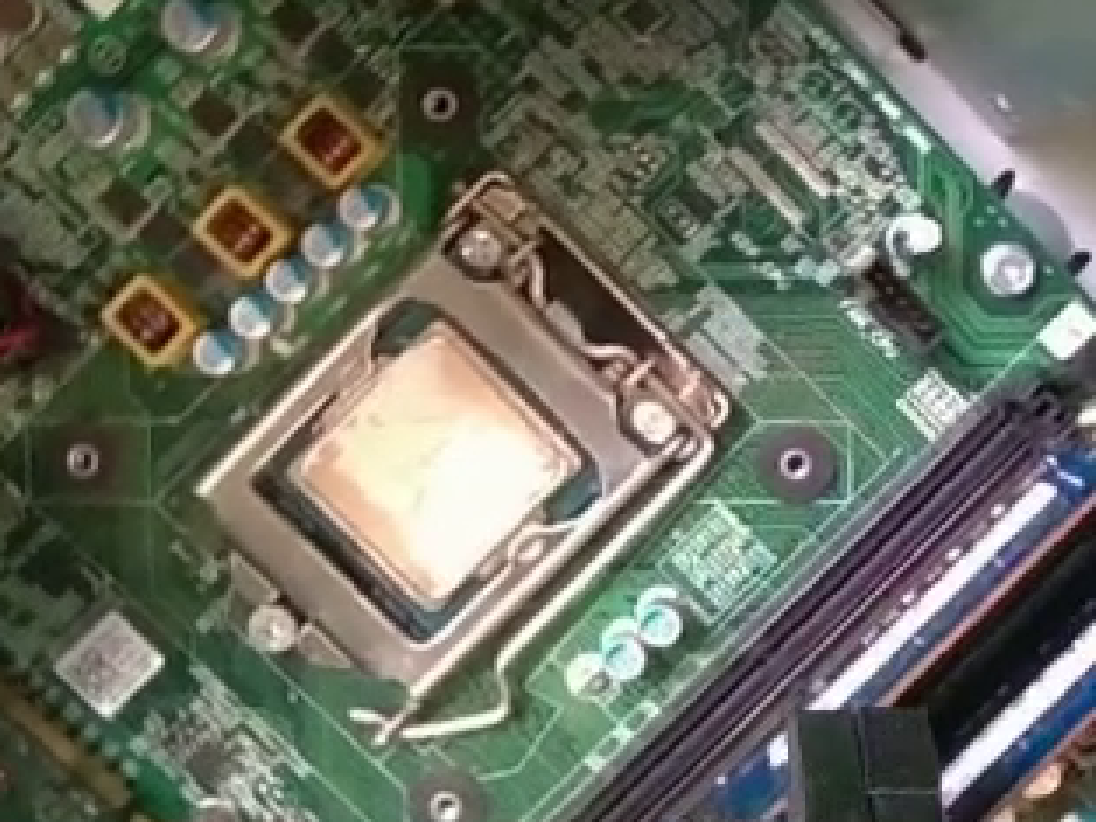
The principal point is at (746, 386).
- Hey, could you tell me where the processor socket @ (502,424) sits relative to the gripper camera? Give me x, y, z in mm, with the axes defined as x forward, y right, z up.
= [202, -36, -6]
